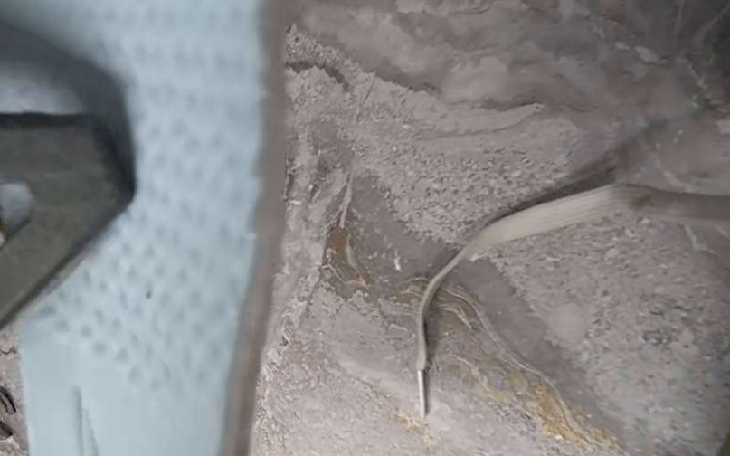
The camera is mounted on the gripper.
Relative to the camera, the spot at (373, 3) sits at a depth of 11in.
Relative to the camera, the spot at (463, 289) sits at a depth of 10in.
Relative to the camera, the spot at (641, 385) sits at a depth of 9in.
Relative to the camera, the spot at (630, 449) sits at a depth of 9in.
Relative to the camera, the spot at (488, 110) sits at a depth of 10in.
